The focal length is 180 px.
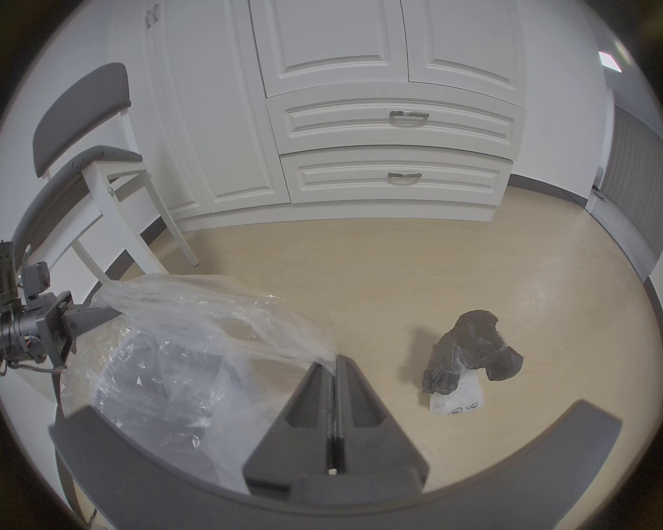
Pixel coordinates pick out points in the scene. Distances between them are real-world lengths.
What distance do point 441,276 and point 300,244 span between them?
43.5 centimetres

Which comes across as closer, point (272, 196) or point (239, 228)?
point (272, 196)

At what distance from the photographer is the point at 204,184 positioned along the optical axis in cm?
60.3

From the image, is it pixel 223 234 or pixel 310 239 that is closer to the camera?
pixel 310 239

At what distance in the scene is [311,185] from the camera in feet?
1.912

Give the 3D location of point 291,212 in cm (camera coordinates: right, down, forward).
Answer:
(-15.7, -20.9, 68.5)

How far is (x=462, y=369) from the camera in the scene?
18.6 cm

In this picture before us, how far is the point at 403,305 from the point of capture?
383 mm

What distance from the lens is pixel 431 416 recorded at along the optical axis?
21.8 centimetres

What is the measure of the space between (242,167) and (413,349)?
0.736 m

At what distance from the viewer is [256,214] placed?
70.4 centimetres

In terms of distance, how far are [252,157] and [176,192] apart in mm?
463

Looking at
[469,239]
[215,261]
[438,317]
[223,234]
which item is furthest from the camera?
[223,234]

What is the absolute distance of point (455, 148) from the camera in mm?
410

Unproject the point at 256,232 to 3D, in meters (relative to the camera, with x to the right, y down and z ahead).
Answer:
(-0.305, -0.136, 0.690)

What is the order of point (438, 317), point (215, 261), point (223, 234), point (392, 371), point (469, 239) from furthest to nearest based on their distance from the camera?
1. point (223, 234)
2. point (215, 261)
3. point (469, 239)
4. point (438, 317)
5. point (392, 371)

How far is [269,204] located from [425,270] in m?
0.590

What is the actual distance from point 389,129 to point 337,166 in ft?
0.633

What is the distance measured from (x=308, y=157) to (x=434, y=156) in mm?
392

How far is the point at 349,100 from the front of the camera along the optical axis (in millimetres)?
375

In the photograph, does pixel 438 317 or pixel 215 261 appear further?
pixel 215 261

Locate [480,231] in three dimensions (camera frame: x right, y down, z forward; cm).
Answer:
(54.4, -12.5, 53.6)

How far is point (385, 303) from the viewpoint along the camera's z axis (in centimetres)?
39.2
